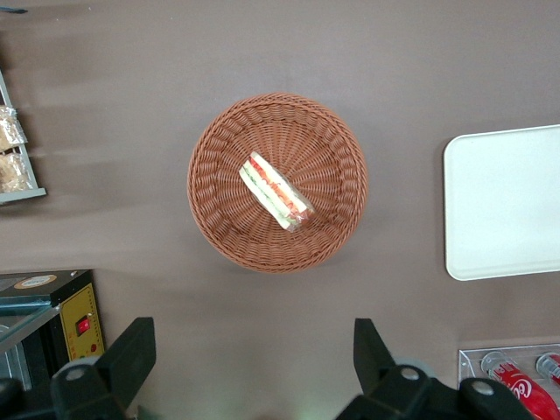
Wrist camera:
Report the depth value at the sandwich. In cm, please.

50.8 cm, roughly.

What's the distance from my viewpoint to the basket at (210,210)? In cm, please.

58.3 cm.

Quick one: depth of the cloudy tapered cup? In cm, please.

There isn't a cloudy tapered cup in this view.

Is the camera closer to pixel (234,282) than to pixel (363,160)? (yes/no)

No.

